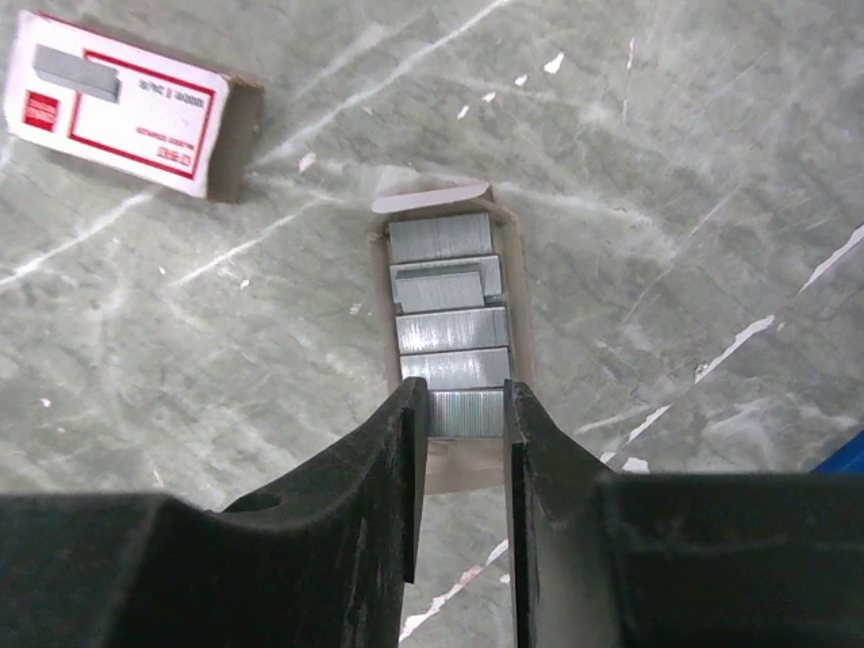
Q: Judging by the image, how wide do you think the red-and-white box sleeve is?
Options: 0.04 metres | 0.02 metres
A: 0.04 metres
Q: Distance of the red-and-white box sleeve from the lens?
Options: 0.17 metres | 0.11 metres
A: 0.17 metres
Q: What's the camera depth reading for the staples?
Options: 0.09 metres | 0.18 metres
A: 0.18 metres
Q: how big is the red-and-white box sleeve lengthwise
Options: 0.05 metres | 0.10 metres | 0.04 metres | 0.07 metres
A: 0.07 metres
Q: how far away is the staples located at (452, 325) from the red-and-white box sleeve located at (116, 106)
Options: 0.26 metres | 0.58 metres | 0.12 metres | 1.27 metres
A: 0.12 metres
